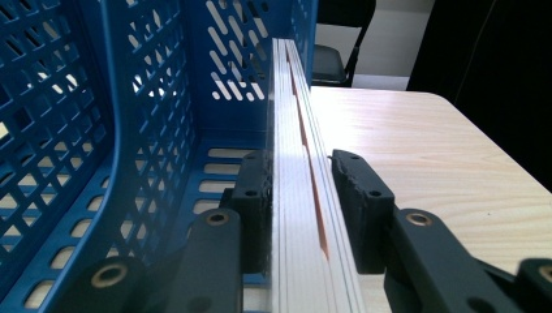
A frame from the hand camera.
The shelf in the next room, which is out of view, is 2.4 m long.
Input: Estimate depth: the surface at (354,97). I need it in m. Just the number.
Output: 0.420
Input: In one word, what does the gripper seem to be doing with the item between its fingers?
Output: Holding
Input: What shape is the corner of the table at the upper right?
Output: Rounded
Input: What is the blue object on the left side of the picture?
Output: It is a plastic basket with holes in its sides.
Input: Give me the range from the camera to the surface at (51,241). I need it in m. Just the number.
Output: 0.198
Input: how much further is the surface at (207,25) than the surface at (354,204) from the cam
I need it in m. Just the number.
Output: 0.144
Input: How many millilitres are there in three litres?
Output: There are 3000 millilitres in three litres.
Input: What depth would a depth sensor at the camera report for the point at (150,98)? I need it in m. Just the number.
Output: 0.159
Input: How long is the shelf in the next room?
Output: 2.4 m
